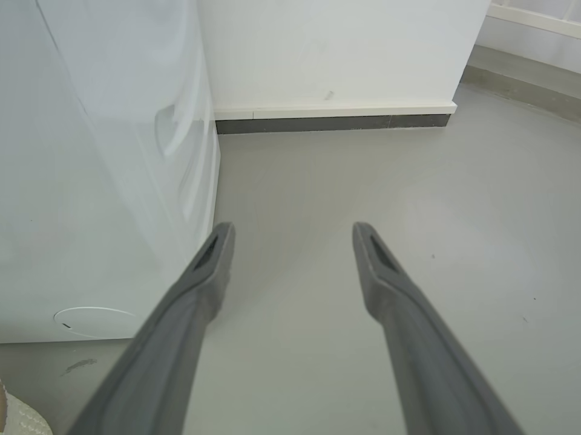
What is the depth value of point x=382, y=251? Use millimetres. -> About 96 mm.
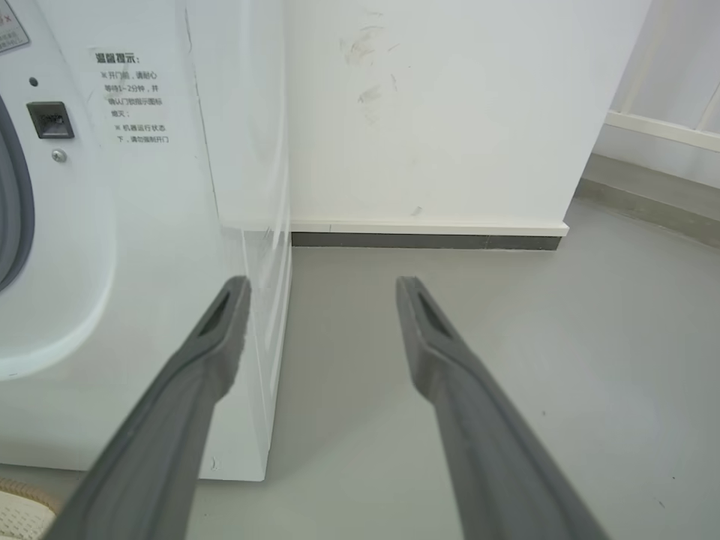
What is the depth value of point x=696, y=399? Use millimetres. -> About 685 mm.
